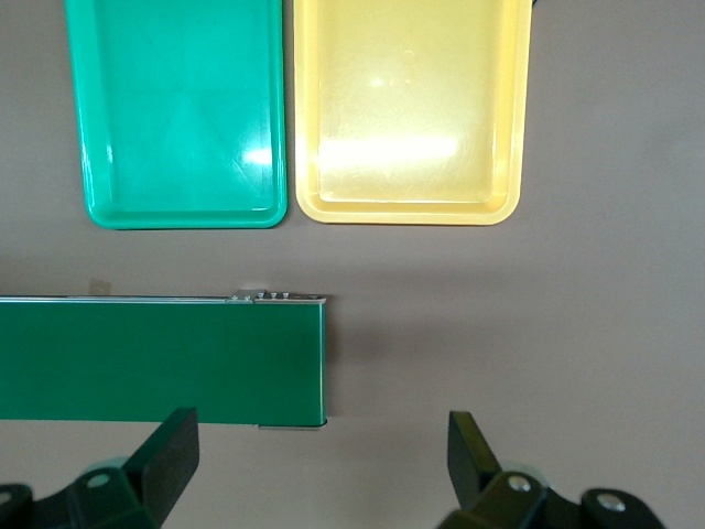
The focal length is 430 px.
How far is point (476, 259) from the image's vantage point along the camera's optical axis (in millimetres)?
539

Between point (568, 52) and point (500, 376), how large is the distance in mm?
407

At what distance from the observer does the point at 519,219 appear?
1.735ft

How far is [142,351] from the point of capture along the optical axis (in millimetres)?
500

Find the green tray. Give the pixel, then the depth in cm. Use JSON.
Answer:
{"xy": [176, 109], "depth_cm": 52.5}

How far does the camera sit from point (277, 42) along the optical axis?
49.3 centimetres

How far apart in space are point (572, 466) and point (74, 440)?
695mm

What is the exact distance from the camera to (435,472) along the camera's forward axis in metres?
0.585

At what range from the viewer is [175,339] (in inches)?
19.53

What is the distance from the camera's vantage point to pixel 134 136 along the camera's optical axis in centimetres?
53.3

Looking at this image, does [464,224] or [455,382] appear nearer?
[464,224]

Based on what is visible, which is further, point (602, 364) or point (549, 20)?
point (602, 364)

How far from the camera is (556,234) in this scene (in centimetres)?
53.0

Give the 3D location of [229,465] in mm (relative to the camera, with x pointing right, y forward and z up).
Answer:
(-177, 595, -280)

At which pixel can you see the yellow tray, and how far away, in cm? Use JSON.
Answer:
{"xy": [411, 109], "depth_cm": 51.5}

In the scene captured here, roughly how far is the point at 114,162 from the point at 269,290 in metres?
0.256

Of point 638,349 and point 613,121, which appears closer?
point 613,121

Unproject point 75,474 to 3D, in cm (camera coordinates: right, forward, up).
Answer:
(-40.2, 60.6, -29.9)

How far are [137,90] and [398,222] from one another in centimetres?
36.2
